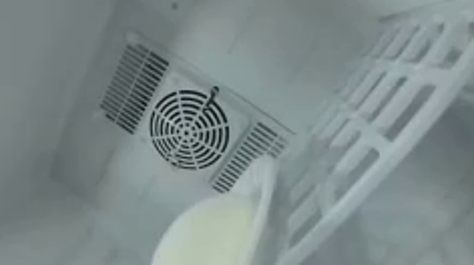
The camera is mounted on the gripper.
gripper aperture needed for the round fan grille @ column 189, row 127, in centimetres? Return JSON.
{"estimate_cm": 7.8}
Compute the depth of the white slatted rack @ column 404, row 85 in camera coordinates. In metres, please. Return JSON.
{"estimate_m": 0.125}
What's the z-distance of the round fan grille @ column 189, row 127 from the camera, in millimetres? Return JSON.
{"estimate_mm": 284}
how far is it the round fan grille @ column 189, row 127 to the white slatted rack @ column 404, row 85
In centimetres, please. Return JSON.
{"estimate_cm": 19.4}
